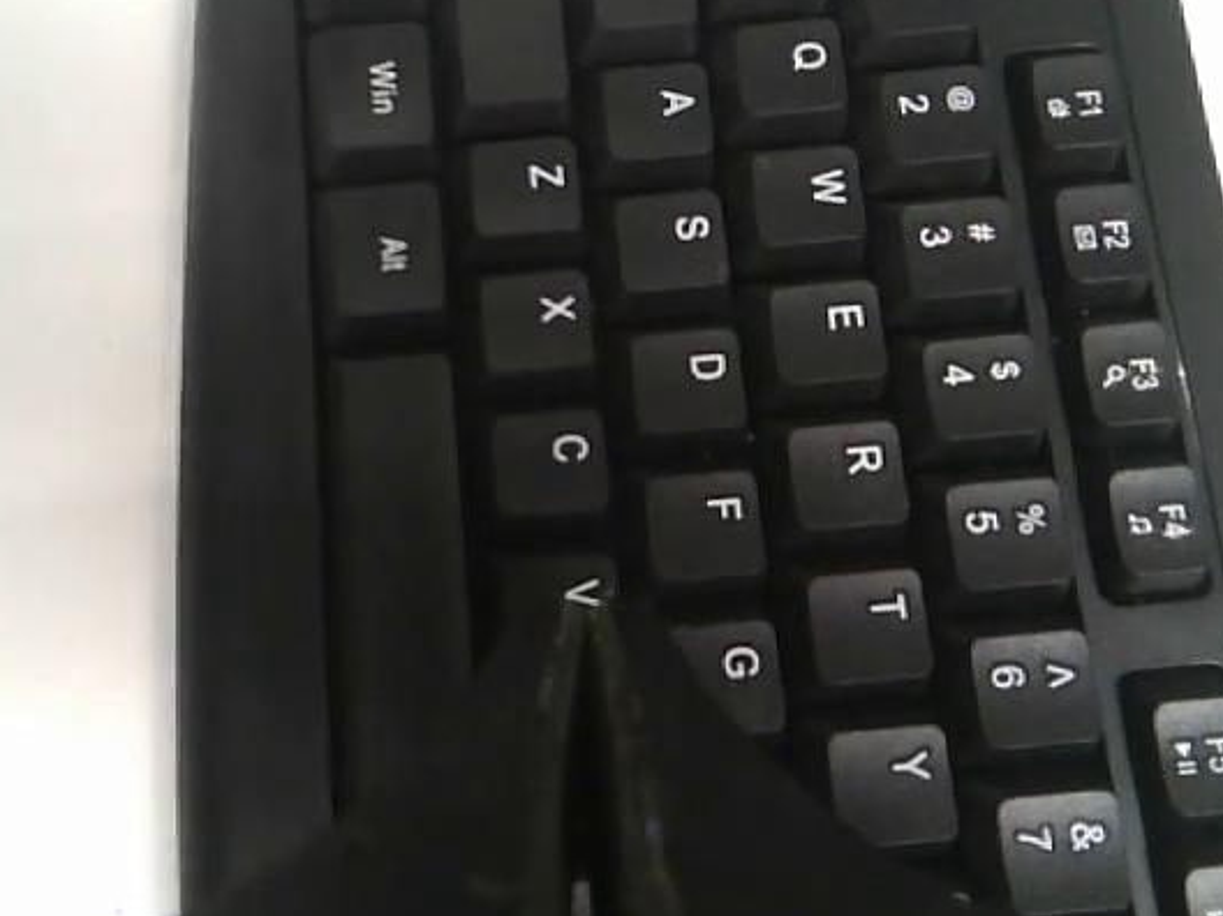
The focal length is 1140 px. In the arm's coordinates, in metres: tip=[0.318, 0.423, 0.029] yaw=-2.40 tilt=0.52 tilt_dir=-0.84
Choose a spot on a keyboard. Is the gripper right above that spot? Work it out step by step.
Keyboard: at (747, 269)
Spot straight below the gripper: (577, 720)
Offset right in the picture ~ 0.022 m
Offset up in the picture ~ 0.060 m
Picture right, in the arm's axes = (cos(yaw), sin(yaw)) = (cos(-2.40), sin(-2.40)) = (-0.737, -0.675)
Picture up, in the arm's axes = (-sin(yaw), cos(yaw)) = (0.675, -0.737)
Move = offset right * picture right + offset up * picture up = 0.022 * (-0.737, -0.675) + 0.060 * (0.675, -0.737) = (0.024, -0.059) m
Goal = tip + move = (0.318, 0.423) + (0.024, -0.059) = (0.342, 0.364) m
Length of the move = sqrt(0.024**2 + (-0.059)**2) = 0.064 m
Lined up (within 0.02 m)? 0.064 >= 0.02, so no
